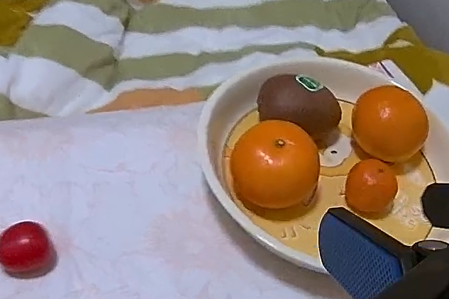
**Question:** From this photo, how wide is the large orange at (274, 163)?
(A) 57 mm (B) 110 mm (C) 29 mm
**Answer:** A

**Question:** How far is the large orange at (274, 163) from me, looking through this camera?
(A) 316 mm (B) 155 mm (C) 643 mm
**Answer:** A

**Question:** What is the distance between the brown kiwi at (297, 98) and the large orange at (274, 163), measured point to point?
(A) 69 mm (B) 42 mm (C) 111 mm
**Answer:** A

